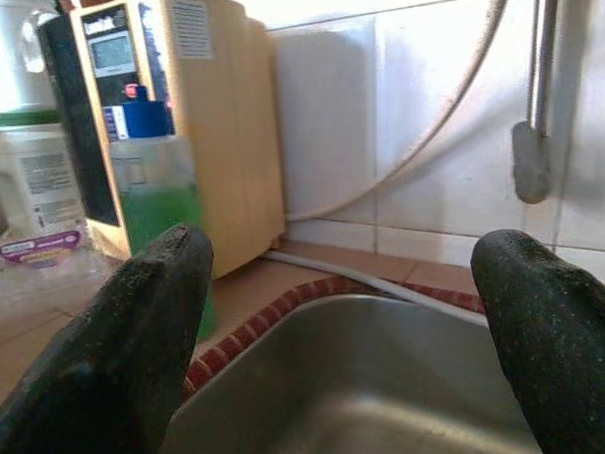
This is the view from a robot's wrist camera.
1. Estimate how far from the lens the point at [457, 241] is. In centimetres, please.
43.1 cm.
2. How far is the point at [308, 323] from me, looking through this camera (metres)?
0.400 m.
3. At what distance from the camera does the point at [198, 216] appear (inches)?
12.6 in.
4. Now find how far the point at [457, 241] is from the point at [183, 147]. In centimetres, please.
29.5 cm.
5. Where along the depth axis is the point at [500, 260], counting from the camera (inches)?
3.5 in.
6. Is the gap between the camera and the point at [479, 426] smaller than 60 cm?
Yes.
